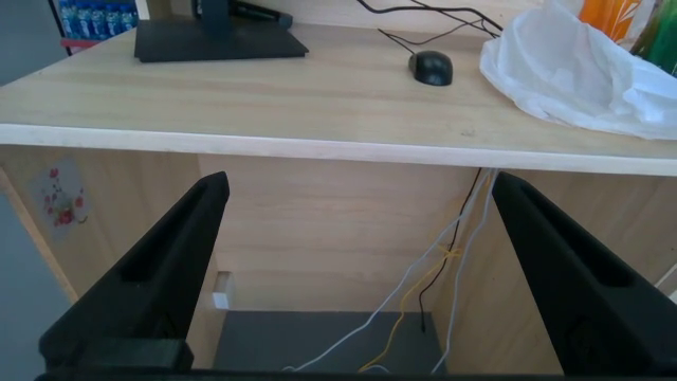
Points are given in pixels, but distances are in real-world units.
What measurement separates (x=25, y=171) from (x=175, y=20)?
31.6 cm

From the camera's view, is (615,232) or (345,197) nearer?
(615,232)

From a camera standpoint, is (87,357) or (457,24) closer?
(87,357)

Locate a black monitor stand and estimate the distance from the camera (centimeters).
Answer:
(217, 39), 49.4 centimeters

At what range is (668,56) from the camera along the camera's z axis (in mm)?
377

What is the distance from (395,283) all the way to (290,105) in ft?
3.013

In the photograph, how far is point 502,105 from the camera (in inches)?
16.27

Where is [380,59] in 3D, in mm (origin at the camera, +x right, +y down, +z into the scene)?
(65, -213, 520)

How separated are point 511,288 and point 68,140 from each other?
0.847 metres

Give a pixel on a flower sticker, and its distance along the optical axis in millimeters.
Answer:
(61, 196), 439 millimeters

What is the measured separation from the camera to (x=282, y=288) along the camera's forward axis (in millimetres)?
1176

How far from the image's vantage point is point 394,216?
979 mm

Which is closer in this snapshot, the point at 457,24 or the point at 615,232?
the point at 615,232

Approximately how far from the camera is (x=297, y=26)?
0.646m

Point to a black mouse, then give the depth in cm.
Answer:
(431, 69), 44.7 cm

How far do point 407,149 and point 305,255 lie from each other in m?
0.813

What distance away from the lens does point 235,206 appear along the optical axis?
3.066ft

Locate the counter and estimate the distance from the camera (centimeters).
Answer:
(264, 106), 35.0 centimeters

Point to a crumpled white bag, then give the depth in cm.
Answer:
[567,69], 36.0 cm

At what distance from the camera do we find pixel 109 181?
50.1cm

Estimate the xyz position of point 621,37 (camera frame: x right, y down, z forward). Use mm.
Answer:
(355, -204, 424)

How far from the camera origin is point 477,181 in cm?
88.9
